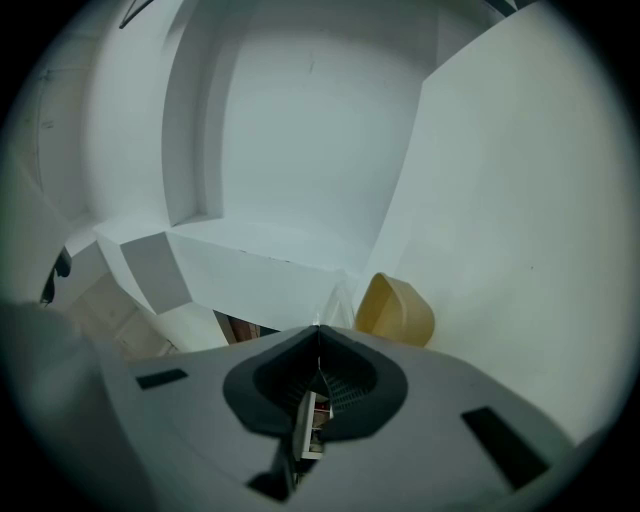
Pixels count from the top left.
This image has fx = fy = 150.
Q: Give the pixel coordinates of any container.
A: (395, 308)
